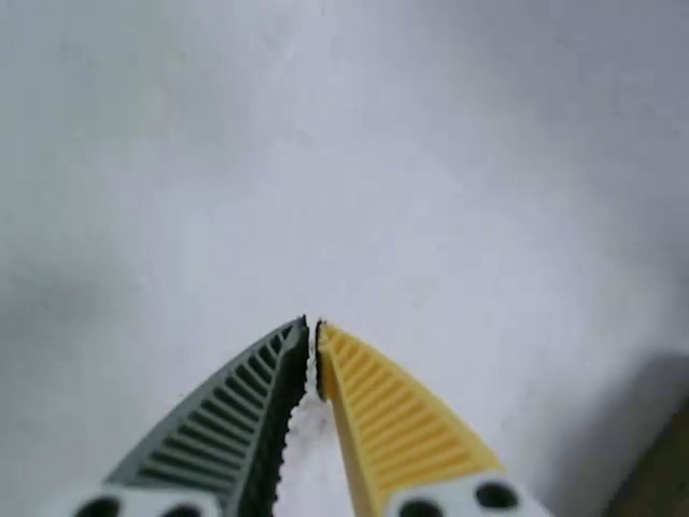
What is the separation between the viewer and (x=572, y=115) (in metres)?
0.248

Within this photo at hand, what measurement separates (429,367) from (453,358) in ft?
0.043

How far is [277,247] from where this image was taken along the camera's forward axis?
218 millimetres

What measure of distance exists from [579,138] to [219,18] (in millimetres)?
184

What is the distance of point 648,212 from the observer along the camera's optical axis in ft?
0.834

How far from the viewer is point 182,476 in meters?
0.081

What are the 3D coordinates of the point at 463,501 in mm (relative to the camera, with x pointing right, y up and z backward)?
(18, -38, -76)

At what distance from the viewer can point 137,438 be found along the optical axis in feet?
0.669

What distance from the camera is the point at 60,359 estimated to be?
0.199 m

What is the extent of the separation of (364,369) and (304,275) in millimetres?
109

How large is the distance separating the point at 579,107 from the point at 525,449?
0.173 meters

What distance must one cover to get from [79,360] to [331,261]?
11.3 cm

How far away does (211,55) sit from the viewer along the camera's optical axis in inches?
8.47

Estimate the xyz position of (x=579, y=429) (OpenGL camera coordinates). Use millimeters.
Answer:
(116, -84, -242)

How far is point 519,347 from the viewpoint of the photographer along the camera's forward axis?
0.238m

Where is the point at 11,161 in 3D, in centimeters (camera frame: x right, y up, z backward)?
(-13.6, 4.0, -19.8)

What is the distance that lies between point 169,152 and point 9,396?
0.118 meters

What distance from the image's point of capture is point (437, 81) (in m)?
0.235
